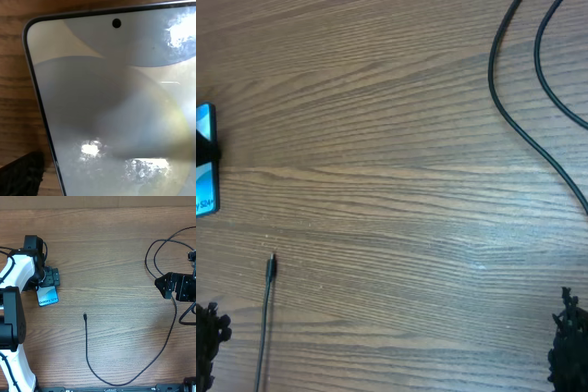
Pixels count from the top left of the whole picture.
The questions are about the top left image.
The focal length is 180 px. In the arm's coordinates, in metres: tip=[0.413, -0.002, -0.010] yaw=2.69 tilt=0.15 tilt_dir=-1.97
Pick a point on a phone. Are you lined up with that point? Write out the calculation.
Phone: at (120, 93)
Spot straight below the gripper: (123, 161)
Error right in the picture ≈ -0.002 m
Error up in the picture ≈ 0.040 m
Picture right, in the arm's axes = (cos(yaw), sin(yaw)) = (cos(2.69), sin(2.69)) = (-0.900, 0.436)
Picture up, in the arm's axes = (-sin(yaw), cos(yaw)) = (-0.436, -0.900)
Move = error right × picture right + error up × picture up = -0.002 × (-0.900, 0.436) + 0.040 × (-0.436, -0.900) = (-0.016, -0.037) m
Target = tip + move = (0.413, -0.002) + (-0.016, -0.037) = (0.397, -0.039) m
Distance to move = √((-0.016)² + (-0.037)²) = 0.040 m
Lined up (within 0.02 m)? 0.040 ≥ 0.02, so no
